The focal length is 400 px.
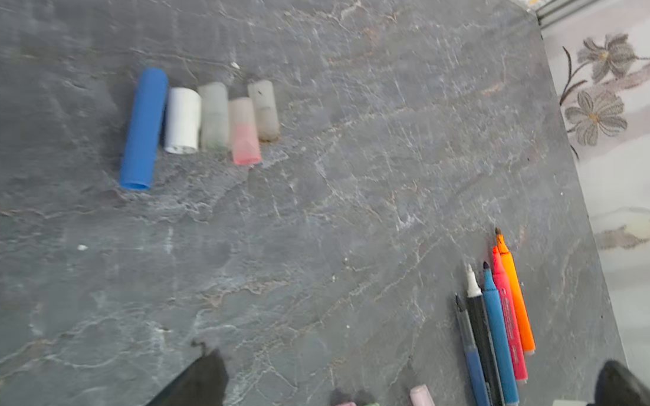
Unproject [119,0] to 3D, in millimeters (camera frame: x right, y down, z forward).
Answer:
(-108, -104, 232)

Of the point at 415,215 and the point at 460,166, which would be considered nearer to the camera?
the point at 415,215

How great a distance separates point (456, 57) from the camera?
43.2 centimetres

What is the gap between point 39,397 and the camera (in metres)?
0.194

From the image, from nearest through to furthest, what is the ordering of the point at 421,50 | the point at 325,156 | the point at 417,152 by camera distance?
1. the point at 325,156
2. the point at 417,152
3. the point at 421,50

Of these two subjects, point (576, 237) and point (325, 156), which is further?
point (576, 237)

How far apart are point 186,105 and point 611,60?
2.385ft

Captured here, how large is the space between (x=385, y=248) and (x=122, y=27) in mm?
214

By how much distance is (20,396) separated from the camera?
0.191 metres

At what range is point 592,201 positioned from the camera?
0.664 metres

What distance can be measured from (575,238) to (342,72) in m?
0.455

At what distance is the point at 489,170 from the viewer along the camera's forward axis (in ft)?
1.402

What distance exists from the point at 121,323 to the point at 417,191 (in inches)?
8.99

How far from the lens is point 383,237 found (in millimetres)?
315

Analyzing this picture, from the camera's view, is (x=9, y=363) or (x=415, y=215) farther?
(x=415, y=215)

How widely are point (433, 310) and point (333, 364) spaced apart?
105 mm

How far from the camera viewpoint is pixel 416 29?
1.287ft

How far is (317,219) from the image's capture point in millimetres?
281

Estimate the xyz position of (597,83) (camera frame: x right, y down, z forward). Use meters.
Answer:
(0.506, -0.205, 0.633)

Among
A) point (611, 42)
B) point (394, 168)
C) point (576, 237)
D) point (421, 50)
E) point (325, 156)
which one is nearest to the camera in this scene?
point (325, 156)

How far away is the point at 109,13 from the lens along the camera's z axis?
22.8cm

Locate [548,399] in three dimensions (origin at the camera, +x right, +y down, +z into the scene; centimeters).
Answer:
(24.3, 19.9, 41.3)

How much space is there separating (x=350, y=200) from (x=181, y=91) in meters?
0.132
